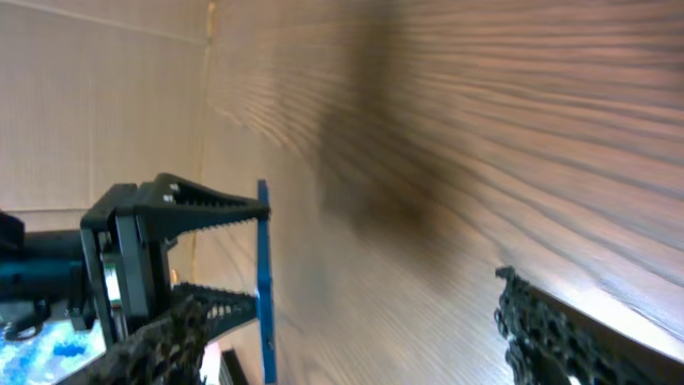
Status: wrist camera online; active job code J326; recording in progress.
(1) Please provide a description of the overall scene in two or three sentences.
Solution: The photograph shows a brown surface with a wood-grain pattern, seen at a steep tilt, with a soft shadow and a bright reflection upon it. At the left, a black mechanical gripper is beside a thin, upright blue object, with beige panels behind. Dark, textured fingertips intrude at the bottom edge of the view.
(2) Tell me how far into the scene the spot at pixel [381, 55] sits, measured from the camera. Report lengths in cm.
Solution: 26.9
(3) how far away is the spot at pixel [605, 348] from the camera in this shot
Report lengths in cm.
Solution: 6.2
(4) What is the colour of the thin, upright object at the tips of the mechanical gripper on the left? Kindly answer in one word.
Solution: Blue
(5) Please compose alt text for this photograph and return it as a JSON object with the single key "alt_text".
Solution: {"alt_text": "A black robotic gripper beside a thin blue object, near a brown wood-grain surface viewed at a tilt."}
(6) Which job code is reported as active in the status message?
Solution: Job code J326
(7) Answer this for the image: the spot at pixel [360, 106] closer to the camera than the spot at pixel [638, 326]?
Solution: no
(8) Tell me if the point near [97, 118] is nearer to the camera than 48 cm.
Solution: no
